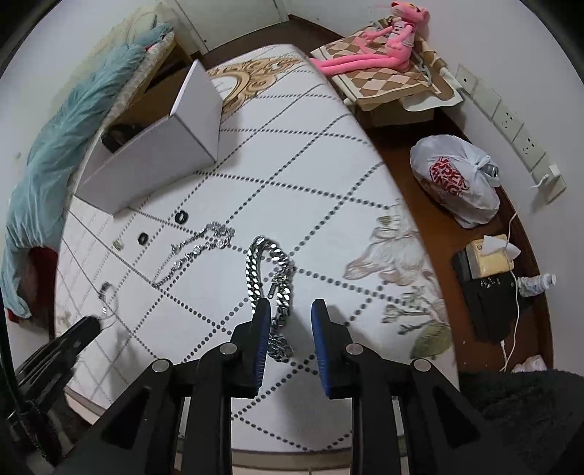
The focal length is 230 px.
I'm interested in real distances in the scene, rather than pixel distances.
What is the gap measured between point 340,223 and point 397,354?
91 millimetres

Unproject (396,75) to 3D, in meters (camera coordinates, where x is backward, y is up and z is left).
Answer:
(-0.459, 0.507, -0.312)

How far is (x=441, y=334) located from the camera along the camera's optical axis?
0.106 m

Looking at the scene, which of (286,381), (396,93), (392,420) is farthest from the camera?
(396,93)

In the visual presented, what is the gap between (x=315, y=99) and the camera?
19.0 centimetres

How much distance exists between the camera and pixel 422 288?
0.387ft

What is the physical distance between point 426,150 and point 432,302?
561 mm

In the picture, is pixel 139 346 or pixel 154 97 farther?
pixel 154 97

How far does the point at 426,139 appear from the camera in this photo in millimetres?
513

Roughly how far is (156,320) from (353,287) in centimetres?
16.2

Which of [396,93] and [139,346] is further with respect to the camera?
[396,93]

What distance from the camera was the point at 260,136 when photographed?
191 millimetres

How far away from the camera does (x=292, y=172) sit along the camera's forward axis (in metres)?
0.168

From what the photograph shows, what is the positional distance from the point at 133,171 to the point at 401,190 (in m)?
0.645

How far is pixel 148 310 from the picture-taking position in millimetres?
168

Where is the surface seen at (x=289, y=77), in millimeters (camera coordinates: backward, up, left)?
(-216, 208, 1)

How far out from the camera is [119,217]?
22.3 cm
